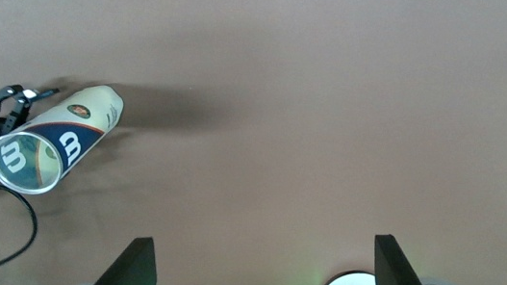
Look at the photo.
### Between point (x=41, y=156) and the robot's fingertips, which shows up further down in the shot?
the robot's fingertips

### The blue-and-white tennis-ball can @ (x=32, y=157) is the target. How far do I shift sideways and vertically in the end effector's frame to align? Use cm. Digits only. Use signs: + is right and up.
-31.1, -3.9

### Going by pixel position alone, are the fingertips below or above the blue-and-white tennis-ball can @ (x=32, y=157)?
below

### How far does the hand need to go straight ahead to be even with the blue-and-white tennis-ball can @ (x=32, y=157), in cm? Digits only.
30.1

